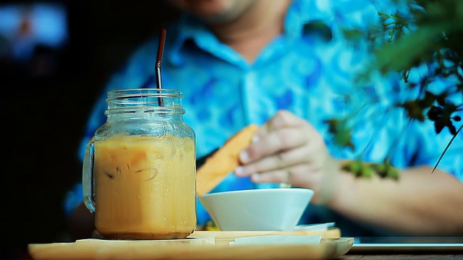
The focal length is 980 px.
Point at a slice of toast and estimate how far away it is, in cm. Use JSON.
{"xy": [223, 160], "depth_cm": 122.9}
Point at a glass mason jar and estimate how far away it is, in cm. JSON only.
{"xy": [142, 167], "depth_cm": 81.6}
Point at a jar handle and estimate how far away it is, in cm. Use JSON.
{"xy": [88, 175], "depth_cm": 86.6}
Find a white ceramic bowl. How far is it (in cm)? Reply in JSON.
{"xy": [257, 208], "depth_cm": 95.1}
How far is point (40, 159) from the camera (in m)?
1.477
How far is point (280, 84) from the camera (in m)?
1.391
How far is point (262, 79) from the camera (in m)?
1.392
